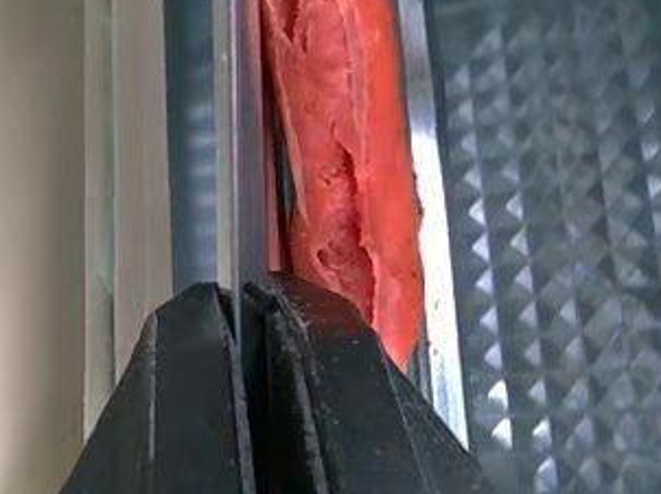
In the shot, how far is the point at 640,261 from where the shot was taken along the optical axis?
0.913 feet

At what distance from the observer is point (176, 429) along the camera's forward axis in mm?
67

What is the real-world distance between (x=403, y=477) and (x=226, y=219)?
0.136 feet

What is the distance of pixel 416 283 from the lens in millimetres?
109

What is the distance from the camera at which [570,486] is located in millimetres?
271

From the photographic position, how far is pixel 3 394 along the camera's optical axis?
20.5 cm

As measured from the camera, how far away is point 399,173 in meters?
0.106

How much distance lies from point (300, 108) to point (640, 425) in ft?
0.668

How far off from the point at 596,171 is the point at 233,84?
0.210 m

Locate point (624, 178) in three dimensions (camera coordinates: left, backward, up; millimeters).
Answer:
(-90, -284, 22)

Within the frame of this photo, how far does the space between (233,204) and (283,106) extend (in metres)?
0.015

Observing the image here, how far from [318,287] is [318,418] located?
28mm

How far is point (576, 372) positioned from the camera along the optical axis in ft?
0.911

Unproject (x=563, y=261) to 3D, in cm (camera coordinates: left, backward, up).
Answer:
(-7.2, -28.5, -0.4)

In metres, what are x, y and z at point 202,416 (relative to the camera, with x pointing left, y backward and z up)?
(0.010, -0.068, -0.013)

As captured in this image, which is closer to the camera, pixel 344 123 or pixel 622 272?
pixel 344 123

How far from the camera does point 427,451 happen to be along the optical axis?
68 millimetres

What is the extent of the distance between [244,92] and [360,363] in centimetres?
3.9

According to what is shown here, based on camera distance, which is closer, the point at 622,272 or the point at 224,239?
the point at 224,239

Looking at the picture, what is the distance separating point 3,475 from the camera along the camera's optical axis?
20.1 centimetres
